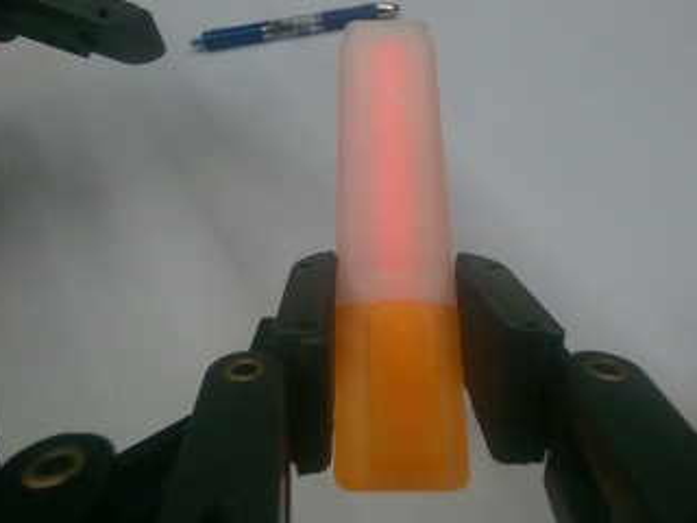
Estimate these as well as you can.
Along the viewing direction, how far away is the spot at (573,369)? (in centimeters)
Approximately 6.4 cm.
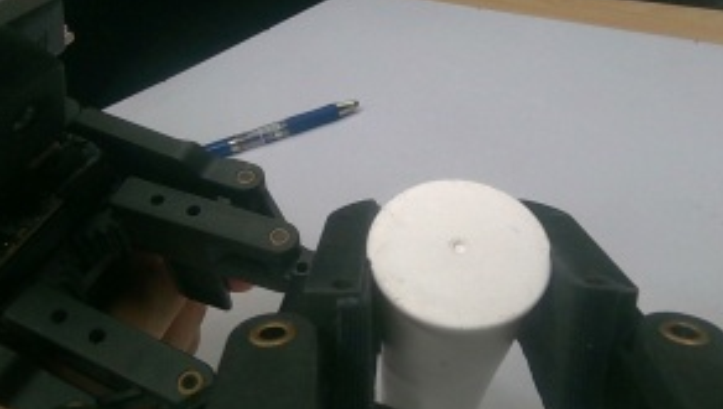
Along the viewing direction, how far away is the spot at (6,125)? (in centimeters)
Approximately 11.5 cm.
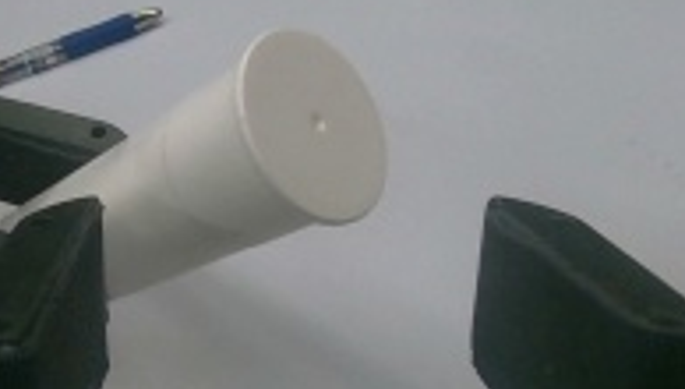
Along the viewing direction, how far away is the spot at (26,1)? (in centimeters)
Approximately 43.9 cm.
